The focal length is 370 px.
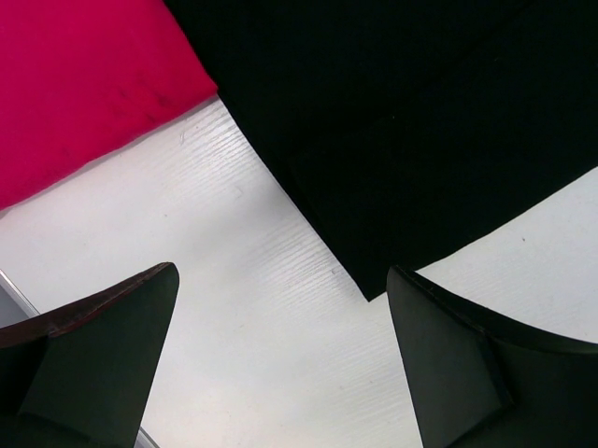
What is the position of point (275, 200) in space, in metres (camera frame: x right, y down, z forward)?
(-0.014, -0.021, 0.254)

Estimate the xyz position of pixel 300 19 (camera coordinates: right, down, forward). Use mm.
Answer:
(3, -125, 214)

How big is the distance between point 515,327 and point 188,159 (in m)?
0.220

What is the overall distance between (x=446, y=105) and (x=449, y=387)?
0.184m

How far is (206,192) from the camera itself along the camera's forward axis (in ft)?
0.839

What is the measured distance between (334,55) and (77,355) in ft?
0.673

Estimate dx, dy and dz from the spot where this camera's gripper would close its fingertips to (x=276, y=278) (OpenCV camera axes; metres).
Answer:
(-0.009, 0.019, 0.122)

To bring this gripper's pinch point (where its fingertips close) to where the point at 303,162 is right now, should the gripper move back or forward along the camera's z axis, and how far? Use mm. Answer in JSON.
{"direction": "forward", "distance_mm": 91}

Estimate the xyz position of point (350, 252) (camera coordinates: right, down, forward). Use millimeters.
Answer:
(39, 16, 256)

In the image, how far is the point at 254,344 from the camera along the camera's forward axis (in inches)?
11.41

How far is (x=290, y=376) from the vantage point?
0.296 m

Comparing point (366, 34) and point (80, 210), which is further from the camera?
point (80, 210)

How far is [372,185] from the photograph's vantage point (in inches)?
9.46

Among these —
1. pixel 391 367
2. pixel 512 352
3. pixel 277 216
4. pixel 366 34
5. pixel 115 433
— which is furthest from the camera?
pixel 391 367

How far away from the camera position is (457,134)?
22.7cm

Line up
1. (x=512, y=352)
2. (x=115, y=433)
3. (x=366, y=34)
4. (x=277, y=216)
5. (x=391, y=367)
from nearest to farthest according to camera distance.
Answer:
(x=512, y=352) < (x=115, y=433) < (x=366, y=34) < (x=277, y=216) < (x=391, y=367)

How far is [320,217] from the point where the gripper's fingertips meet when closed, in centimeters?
10.7

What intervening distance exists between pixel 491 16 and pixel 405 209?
122mm

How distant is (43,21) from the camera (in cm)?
20.0

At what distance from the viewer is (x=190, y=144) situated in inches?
9.70

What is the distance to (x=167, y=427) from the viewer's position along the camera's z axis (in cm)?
32.1

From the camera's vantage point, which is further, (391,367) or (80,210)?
(391,367)

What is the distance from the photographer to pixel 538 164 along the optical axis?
231 mm

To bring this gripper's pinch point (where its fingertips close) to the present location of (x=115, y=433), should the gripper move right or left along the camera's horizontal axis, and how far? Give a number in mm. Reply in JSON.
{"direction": "left", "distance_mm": 44}

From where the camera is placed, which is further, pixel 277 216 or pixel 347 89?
pixel 277 216

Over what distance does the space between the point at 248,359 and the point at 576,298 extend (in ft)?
0.821

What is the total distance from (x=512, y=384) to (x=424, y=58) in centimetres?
20.3
